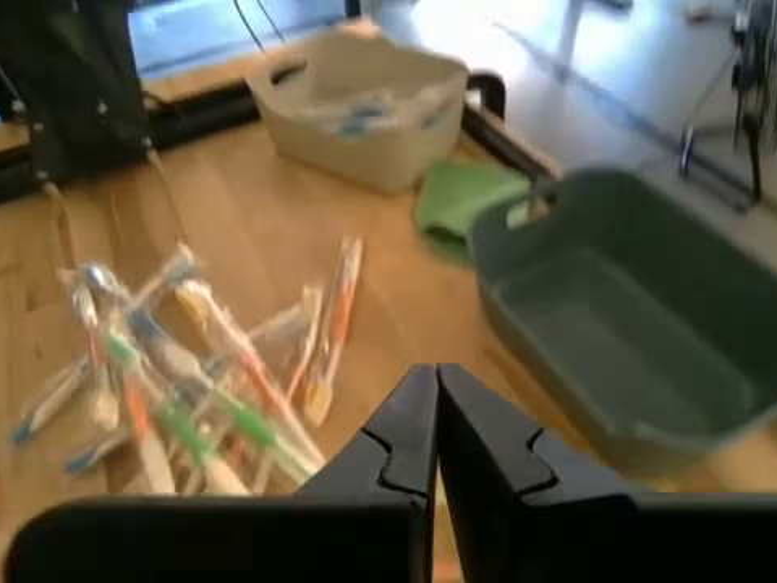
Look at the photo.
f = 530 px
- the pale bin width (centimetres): 21.8
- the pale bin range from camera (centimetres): 54.5
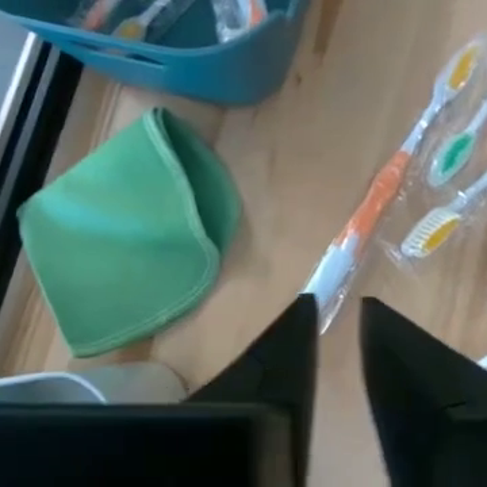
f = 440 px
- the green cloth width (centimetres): 11.6
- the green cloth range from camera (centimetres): 22.6
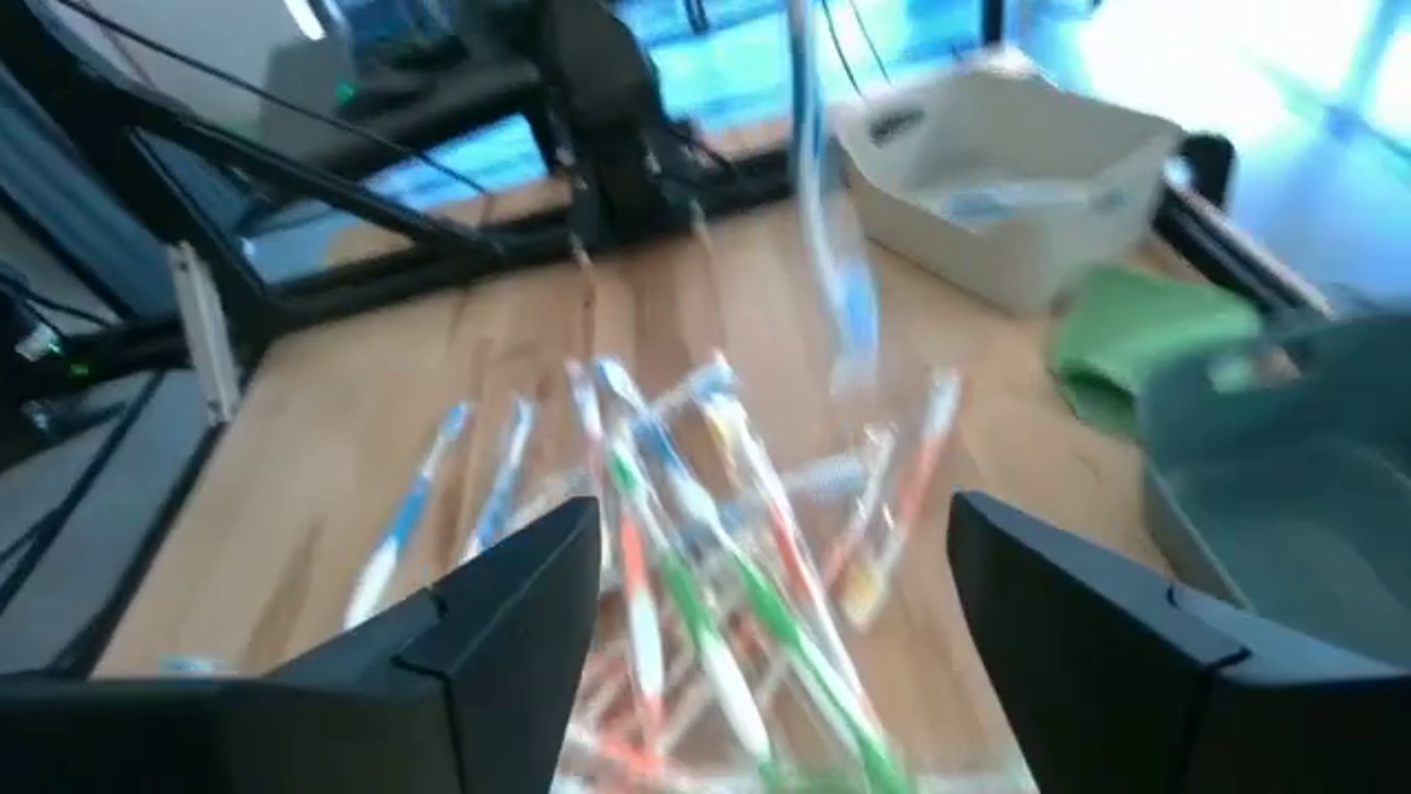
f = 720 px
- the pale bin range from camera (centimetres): 55.8
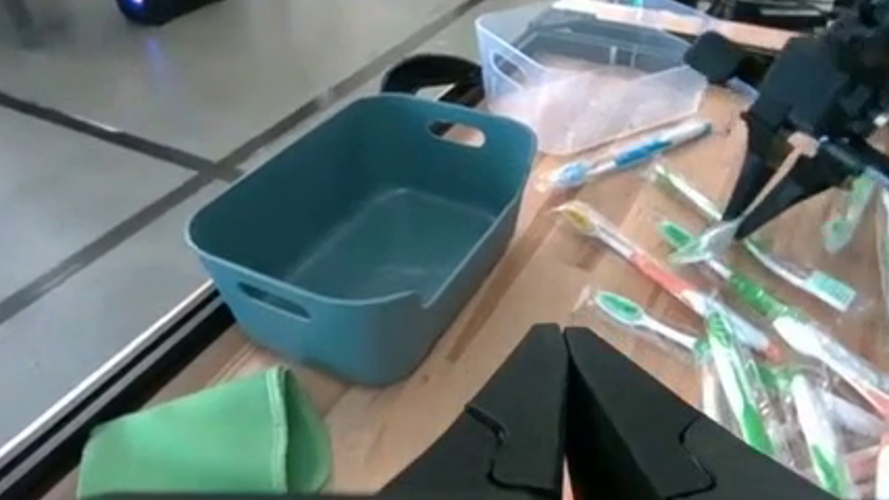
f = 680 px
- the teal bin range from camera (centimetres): 49.4
